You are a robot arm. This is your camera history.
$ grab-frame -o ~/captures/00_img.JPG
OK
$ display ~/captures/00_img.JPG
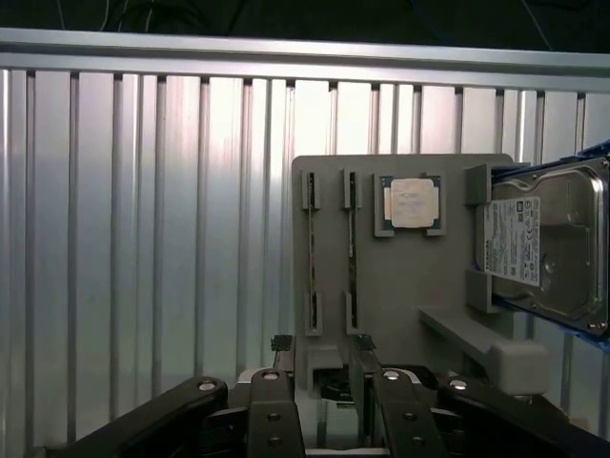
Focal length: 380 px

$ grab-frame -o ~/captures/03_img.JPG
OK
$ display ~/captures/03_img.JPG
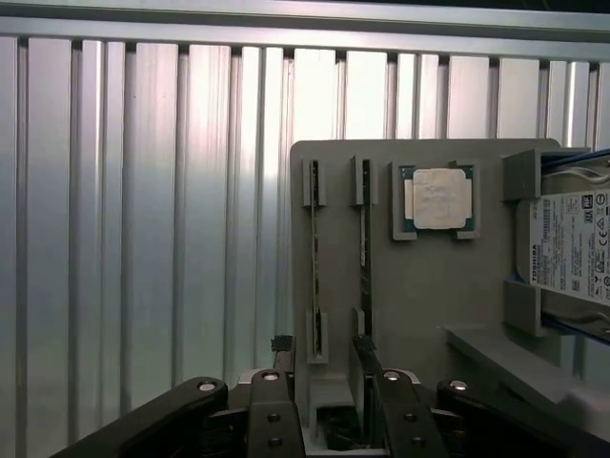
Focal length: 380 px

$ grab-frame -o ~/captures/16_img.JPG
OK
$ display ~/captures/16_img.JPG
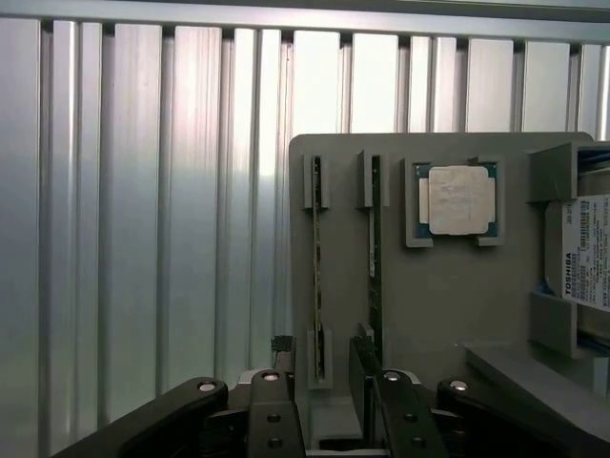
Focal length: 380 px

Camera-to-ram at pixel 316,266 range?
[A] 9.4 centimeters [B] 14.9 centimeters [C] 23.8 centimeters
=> [C] 23.8 centimeters
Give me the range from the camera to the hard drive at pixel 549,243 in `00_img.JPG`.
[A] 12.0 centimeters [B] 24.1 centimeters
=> [B] 24.1 centimeters
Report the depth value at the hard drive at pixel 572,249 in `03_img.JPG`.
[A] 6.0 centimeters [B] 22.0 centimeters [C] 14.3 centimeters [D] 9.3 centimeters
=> [B] 22.0 centimeters
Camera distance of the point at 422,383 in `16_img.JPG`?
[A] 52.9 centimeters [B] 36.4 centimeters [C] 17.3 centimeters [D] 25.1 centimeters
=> [D] 25.1 centimeters
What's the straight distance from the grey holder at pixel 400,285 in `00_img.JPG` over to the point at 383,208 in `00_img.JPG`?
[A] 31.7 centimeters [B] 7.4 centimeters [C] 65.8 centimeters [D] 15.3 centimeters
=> [B] 7.4 centimeters
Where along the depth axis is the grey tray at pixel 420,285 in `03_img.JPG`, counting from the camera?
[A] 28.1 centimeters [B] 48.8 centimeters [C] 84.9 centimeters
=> [A] 28.1 centimeters
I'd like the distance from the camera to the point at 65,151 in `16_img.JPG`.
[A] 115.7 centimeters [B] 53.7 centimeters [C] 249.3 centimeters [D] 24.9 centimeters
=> [D] 24.9 centimeters
